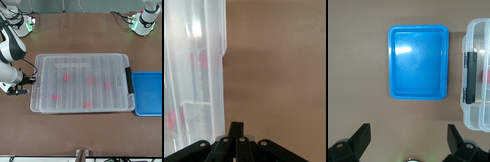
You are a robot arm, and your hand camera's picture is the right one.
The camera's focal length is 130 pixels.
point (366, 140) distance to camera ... 0.142 meters
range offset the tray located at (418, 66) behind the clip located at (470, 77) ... 0.188 meters
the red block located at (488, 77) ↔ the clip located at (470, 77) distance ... 0.064 meters
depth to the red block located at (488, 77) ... 0.427 meters
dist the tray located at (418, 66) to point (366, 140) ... 0.503 meters
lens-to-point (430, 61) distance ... 0.607 meters
